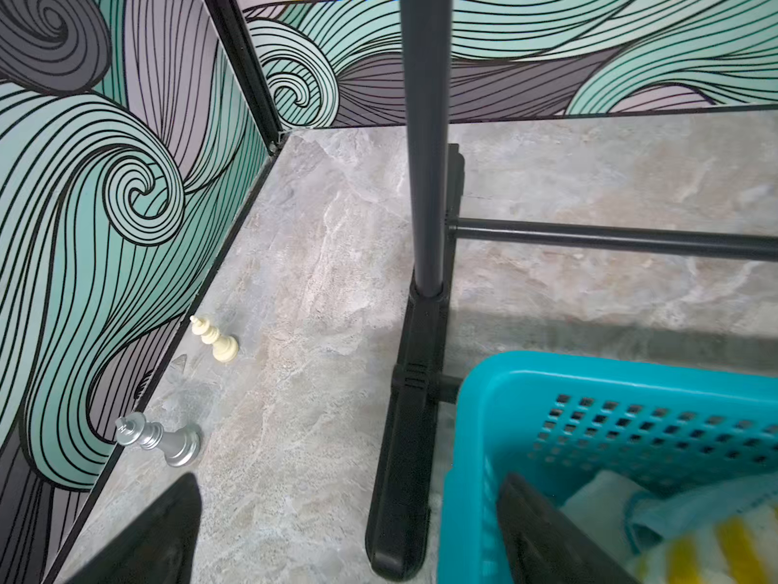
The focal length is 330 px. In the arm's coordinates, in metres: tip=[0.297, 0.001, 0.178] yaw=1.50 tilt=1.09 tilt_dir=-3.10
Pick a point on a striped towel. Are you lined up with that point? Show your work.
Striped towel: pixel (721, 546)
Going straight down, the gripper lands at: (391, 515)
Gap right in the picture ~ 0.124 m
Gap up in the picture ~ -0.014 m
Picture right, in the arm's axes = (cos(yaw), sin(yaw)) = (cos(1.50), sin(1.50)) = (0.071, 0.997)
Picture up, in the arm's axes = (-sin(yaw), cos(yaw)) = (-0.997, 0.071)
Move = gap right * picture right + gap up * picture up = 0.124 * (0.071, 0.997) + (-0.014) * (-0.997, 0.071) = (0.023, 0.123) m
New position = tip + move = (0.297, 0.001) + (0.023, 0.123) = (0.320, 0.124) m
Length of the move = sqrt(0.023**2 + 0.123**2) = 0.125 m
Lined up (within 0.02 m)? 0.125 >= 0.02, so no
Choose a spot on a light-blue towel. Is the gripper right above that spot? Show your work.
Light-blue towel: pixel (695, 498)
Going straight down, the gripper lands at: (391, 515)
Gap right in the picture ~ 0.156 m
Gap up in the picture ~ 0.004 m
Picture right, in the arm's axes = (cos(yaw), sin(yaw)) = (cos(1.50), sin(1.50)) = (0.071, 0.997)
Picture up, in the arm's axes = (-sin(yaw), cos(yaw)) = (-0.997, 0.071)
Move = gap right * picture right + gap up * picture up = 0.156 * (0.071, 0.997) + 0.004 * (-0.997, 0.071) = (0.007, 0.156) m
New position = tip + move = (0.297, 0.001) + (0.007, 0.156) = (0.304, 0.157) m
Length of the move = sqrt(0.007**2 + 0.156**2) = 0.156 m
Lined up (within 0.02 m)? 0.156 >= 0.02, so no
